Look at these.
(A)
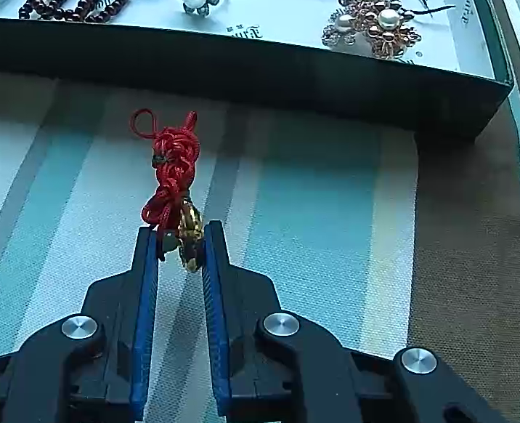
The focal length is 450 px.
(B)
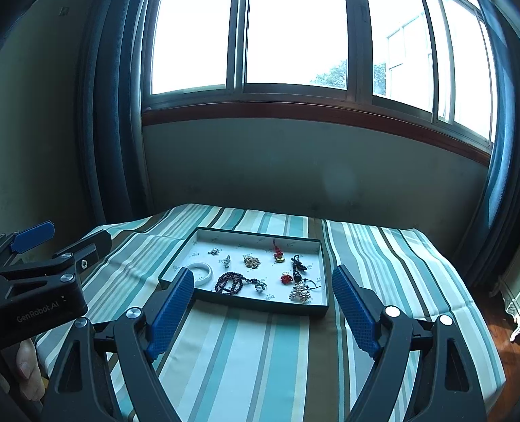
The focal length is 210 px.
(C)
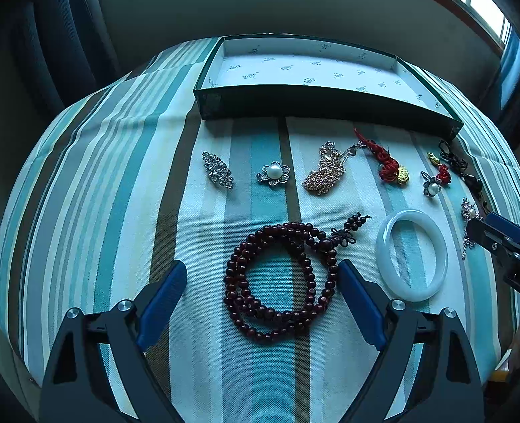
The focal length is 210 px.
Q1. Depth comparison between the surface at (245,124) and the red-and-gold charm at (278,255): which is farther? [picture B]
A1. surface at (245,124)

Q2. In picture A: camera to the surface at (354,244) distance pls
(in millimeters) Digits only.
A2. 151

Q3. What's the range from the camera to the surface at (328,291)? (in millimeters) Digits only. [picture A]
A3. 144

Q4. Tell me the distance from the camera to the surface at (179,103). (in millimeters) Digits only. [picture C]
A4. 202

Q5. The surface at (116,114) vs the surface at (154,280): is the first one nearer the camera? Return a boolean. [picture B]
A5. False

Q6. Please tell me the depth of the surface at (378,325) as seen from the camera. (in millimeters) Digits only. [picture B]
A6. 64

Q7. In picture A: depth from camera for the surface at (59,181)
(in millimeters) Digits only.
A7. 154

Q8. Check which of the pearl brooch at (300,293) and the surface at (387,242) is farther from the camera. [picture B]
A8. surface at (387,242)

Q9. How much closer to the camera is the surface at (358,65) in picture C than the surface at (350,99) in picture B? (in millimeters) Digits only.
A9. 560

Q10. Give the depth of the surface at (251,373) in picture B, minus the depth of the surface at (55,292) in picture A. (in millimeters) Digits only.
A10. 102

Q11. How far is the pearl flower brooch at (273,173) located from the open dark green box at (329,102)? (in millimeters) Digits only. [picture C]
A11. 93

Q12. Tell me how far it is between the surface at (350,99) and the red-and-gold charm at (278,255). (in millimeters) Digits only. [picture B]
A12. 825

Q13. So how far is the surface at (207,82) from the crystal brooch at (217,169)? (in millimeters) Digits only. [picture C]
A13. 121

